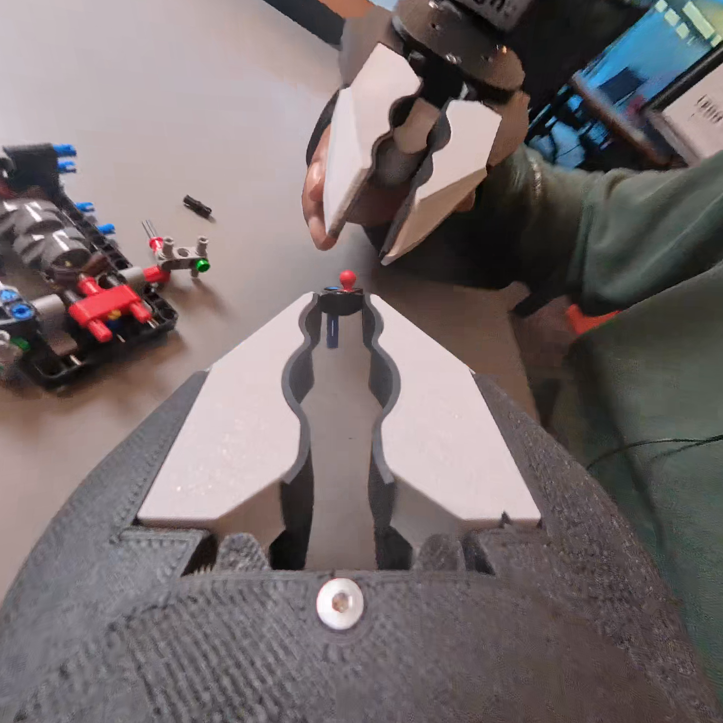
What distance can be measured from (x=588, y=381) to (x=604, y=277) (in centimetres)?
12.2

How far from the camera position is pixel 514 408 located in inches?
3.49

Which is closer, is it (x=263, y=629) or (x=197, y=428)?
(x=263, y=629)

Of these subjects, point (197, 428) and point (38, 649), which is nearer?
point (38, 649)

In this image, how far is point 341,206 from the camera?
5.34 inches

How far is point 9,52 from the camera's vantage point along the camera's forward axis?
0.674 ft

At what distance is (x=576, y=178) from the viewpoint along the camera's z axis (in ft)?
1.184

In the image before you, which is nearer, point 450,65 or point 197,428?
point 197,428

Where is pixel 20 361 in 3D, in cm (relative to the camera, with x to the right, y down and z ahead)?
(-12.4, -0.1, 13.7)

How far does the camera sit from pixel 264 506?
0.068m

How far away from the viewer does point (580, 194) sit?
0.356m

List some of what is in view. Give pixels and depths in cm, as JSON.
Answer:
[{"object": "red ball pin", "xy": [347, 275], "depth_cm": 14.0}, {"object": "blue pin", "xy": [332, 331], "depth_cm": 15.2}]

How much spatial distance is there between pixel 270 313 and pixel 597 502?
17.9 centimetres

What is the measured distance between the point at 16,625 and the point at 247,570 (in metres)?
0.030

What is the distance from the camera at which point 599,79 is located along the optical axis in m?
4.520

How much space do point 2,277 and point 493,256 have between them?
34.8 cm

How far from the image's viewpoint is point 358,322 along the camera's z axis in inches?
9.89

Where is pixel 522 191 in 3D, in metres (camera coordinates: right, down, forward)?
(0.125, -0.134, 0.304)
